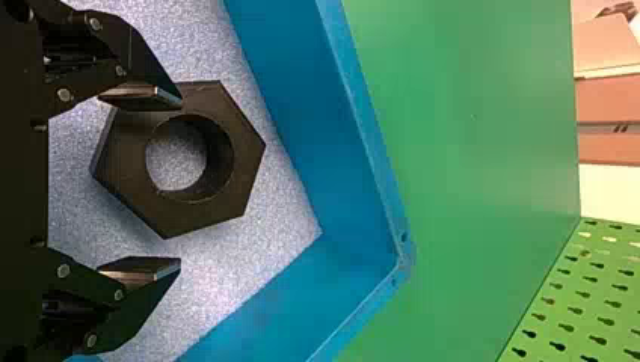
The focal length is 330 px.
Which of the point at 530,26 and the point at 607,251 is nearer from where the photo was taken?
the point at 530,26

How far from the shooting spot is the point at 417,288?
1.465 ft

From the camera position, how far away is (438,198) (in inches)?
17.55

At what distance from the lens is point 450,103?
1.421 ft

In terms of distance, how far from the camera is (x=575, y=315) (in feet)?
2.177

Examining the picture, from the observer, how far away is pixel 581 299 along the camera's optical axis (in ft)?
2.262

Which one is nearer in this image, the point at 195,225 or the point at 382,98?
the point at 195,225

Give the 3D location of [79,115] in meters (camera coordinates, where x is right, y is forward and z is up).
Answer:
(-0.142, 0.189, 0.040)

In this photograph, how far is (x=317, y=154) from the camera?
0.252 meters

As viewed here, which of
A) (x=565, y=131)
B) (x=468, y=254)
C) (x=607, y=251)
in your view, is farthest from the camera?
(x=607, y=251)

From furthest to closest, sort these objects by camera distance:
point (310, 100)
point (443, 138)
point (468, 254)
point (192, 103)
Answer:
point (468, 254), point (443, 138), point (310, 100), point (192, 103)

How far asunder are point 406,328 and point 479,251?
19.2 centimetres

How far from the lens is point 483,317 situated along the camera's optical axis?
583 mm

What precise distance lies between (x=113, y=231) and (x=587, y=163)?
1552 millimetres

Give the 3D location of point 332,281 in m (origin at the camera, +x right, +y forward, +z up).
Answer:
(0.009, 0.259, -0.077)

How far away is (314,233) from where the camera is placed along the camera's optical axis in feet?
1.020

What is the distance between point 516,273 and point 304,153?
23.47 inches

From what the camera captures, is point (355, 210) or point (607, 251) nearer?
point (355, 210)

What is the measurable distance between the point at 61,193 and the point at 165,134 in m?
0.068

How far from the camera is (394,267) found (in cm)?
25.0

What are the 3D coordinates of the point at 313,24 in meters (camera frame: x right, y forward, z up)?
(-0.005, 0.190, 0.093)

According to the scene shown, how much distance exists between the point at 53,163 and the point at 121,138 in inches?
1.91

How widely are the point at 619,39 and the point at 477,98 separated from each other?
206.1 centimetres
